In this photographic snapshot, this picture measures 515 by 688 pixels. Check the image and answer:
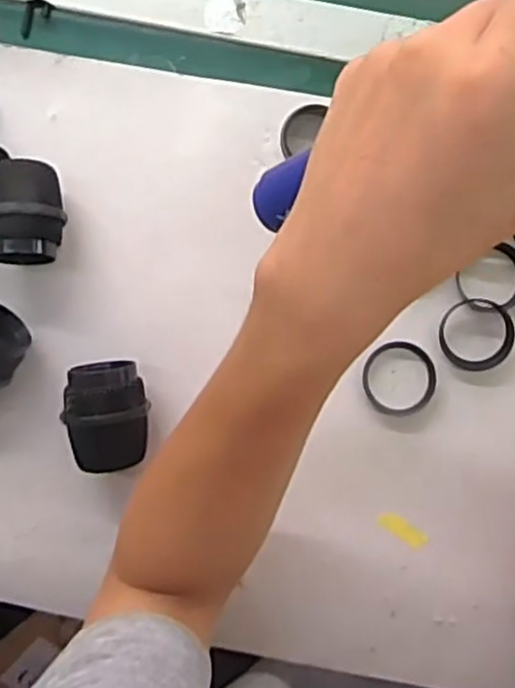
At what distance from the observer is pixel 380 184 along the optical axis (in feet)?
0.719

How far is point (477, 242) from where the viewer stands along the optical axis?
8.94 inches

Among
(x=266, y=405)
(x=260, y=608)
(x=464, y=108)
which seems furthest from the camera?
(x=260, y=608)

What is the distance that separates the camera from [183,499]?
338 millimetres

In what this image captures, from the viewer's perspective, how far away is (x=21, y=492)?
1.514ft

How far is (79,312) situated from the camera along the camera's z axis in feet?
1.522

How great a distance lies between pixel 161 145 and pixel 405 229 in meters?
0.278

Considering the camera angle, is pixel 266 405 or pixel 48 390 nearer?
pixel 266 405

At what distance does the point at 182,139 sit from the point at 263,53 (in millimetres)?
79

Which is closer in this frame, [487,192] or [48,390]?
[487,192]

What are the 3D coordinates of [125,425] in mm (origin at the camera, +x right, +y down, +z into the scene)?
(-76, 46, 429)

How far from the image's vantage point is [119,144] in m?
0.461

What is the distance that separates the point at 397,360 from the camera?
0.448 m

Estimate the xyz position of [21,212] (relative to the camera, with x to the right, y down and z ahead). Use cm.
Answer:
(-13.7, -7.8, 42.3)

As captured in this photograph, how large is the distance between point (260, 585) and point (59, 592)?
12.2cm

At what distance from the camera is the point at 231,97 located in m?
0.458

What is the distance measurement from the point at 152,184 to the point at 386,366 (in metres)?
0.188

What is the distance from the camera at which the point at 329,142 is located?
0.770ft

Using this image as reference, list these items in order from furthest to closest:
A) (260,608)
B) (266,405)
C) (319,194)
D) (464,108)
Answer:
(260,608)
(266,405)
(319,194)
(464,108)

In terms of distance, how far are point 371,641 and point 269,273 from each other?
280 millimetres

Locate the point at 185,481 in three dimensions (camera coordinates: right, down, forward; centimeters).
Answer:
(-3.2, 6.1, 33.4)

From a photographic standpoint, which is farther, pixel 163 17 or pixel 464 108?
pixel 163 17

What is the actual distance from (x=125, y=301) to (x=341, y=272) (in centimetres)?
25.4
